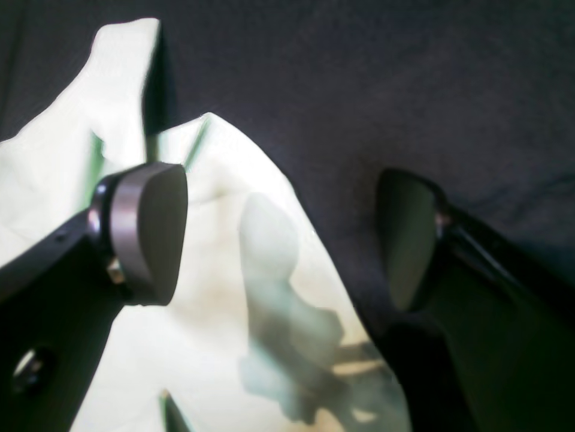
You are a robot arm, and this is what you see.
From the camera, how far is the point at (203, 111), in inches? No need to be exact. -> The camera is 7 in from the point at (203, 111).
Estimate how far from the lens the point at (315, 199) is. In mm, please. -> 143 mm.
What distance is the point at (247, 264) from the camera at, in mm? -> Estimated at 156 mm.
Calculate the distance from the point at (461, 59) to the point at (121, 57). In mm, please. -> It's about 173 mm.
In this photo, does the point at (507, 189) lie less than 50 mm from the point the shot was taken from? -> No
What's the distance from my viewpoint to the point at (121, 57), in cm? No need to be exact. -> Close to 18 cm.
